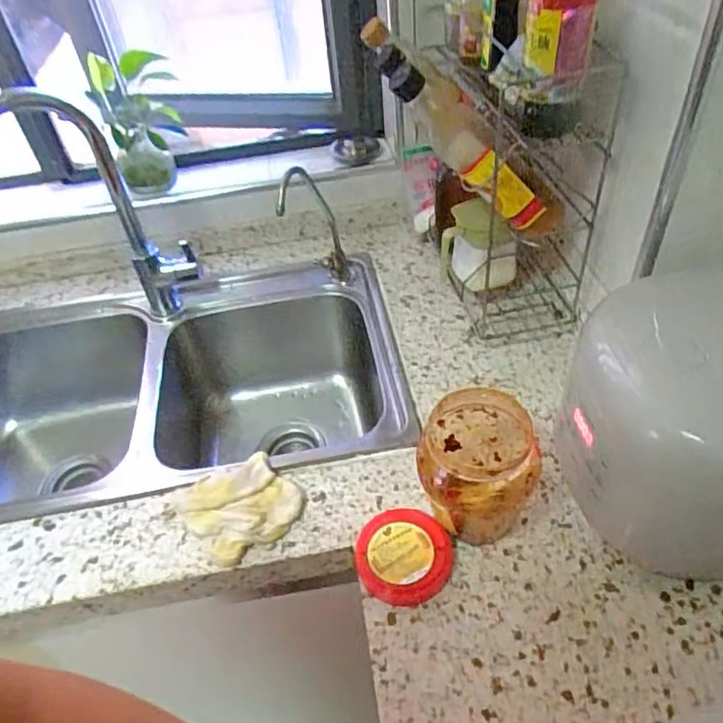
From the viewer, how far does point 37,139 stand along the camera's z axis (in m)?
0.962

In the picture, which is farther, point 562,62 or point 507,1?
point 507,1

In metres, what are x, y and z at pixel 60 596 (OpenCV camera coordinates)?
(-0.308, 0.241, 0.612)

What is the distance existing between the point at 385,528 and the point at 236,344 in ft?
1.582

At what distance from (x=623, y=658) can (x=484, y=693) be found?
0.127 metres

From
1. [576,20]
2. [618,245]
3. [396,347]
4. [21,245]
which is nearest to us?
[576,20]

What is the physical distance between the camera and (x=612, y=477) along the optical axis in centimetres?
55.1

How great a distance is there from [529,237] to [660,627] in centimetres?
43.8

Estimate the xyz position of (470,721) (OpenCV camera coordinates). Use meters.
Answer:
(0.091, 0.301, 0.499)

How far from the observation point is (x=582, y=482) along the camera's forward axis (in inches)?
22.55

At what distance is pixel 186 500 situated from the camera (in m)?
0.655

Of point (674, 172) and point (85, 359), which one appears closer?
point (674, 172)

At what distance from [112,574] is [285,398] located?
1.499 feet

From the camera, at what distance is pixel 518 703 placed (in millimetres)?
505

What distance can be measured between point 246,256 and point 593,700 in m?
0.788

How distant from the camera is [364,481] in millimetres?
674

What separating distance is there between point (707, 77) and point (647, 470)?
1.132 feet

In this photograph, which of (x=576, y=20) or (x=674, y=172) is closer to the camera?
(x=576, y=20)

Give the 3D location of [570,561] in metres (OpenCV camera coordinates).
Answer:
(0.207, 0.198, 0.589)

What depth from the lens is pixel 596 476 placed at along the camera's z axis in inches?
21.93

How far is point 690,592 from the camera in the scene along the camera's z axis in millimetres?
554

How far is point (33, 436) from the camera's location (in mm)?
1035

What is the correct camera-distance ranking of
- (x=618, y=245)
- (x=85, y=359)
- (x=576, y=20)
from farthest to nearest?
(x=85, y=359), (x=618, y=245), (x=576, y=20)
